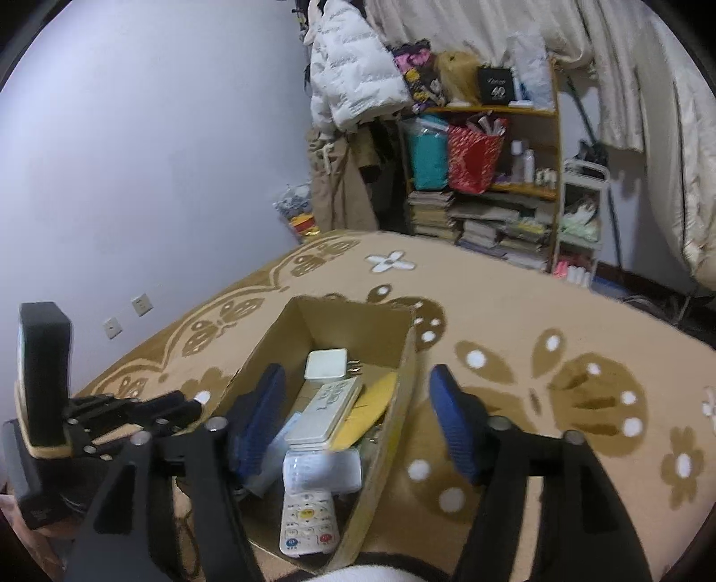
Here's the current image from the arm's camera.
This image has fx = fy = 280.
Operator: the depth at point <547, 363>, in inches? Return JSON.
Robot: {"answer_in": 11.2}
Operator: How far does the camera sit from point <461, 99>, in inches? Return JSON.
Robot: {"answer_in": 33.3}
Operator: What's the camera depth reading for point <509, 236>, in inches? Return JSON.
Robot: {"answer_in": 40.3}
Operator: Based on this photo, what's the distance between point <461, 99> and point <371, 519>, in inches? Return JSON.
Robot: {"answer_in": 49.9}
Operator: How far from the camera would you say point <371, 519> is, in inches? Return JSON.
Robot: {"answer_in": 7.6}
